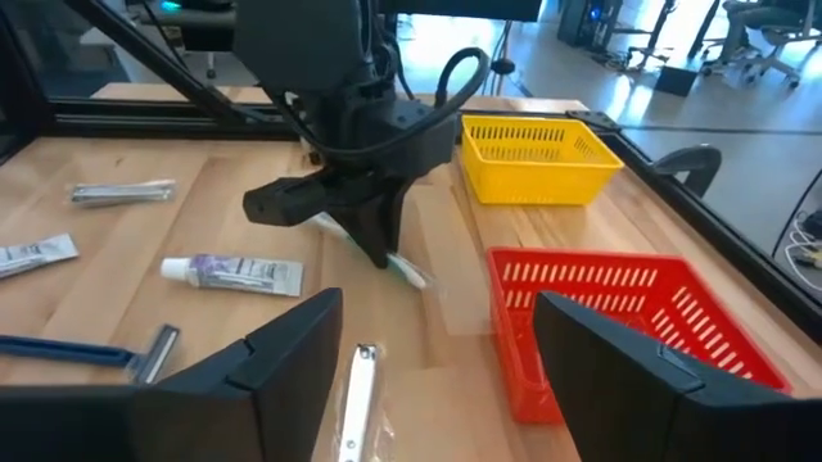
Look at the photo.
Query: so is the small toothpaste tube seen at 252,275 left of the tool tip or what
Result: Yes
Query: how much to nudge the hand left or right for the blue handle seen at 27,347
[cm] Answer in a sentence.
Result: The side offset from the fingertips to the blue handle seen at 27,347 works out to 25.0 cm left.
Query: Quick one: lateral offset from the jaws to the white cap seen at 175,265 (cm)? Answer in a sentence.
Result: The lateral move that lines the hand up with the white cap seen at 175,265 is 18.5 cm left.
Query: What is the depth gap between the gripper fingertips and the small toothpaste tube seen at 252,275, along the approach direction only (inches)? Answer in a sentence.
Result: To be level with the small toothpaste tube seen at 252,275, the gripper must still advance 7.5 in.
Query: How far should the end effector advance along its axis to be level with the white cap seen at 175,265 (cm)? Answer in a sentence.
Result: The forward distance from the fingertips along the tool axis to the white cap seen at 175,265 is 18.6 cm.
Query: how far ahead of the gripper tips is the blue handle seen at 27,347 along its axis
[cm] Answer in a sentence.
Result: Projected onto the approach axis, the distance from the fingertips to the blue handle seen at 27,347 comes to 12.2 cm.
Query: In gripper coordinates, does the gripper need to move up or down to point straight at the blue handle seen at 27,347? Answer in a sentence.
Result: In the tool frame, the vertical direction toward the blue handle seen at 27,347 is down.
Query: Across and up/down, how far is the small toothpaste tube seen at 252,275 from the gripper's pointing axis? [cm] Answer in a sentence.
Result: The in-plane displacement from the gripper axis to the small toothpaste tube seen at 252,275 amounts to 12.9 cm left and 8.6 cm down.
